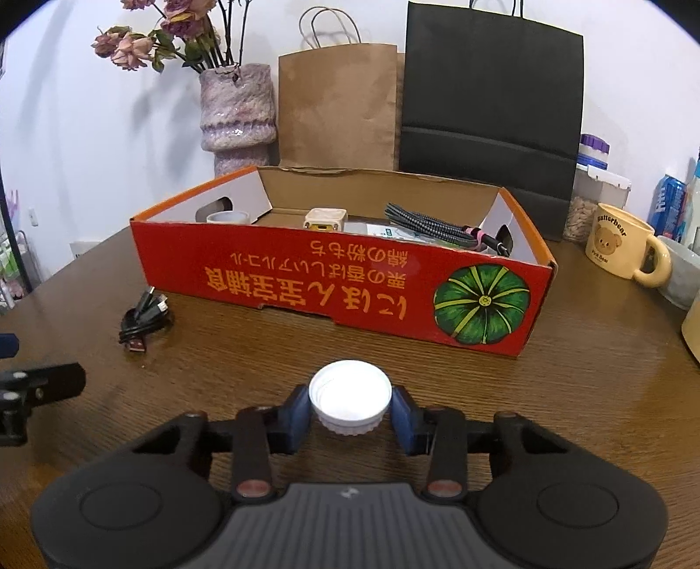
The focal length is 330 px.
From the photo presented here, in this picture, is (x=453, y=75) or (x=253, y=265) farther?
(x=453, y=75)

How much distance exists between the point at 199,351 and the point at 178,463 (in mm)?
159

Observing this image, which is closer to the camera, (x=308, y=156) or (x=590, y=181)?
(x=590, y=181)

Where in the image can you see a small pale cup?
(227,216)

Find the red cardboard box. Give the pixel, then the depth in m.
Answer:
(333, 288), 0.211 m

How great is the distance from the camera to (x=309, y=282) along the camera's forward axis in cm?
21.4

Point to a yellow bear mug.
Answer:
(620, 245)

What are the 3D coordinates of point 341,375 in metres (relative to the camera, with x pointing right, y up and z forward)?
(-0.005, -0.028, 0.153)

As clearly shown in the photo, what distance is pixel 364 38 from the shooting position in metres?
0.401

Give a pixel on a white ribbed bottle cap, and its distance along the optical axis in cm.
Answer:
(350, 399), 14.3 cm

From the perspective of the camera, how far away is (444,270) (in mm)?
181

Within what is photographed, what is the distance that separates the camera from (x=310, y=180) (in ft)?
1.324

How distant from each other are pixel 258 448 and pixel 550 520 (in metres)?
0.065

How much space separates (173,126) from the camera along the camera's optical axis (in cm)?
56.8

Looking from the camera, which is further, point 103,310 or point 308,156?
point 308,156

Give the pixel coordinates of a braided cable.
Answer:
(431, 226)

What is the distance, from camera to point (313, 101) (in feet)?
1.440

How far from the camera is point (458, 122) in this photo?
364 mm

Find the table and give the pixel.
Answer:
(569, 394)

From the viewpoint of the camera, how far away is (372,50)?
0.372 meters

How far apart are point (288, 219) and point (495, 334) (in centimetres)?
31.5

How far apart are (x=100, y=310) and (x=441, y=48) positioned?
50.8 cm

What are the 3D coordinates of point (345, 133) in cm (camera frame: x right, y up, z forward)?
(-0.9, 28.2, 44.5)
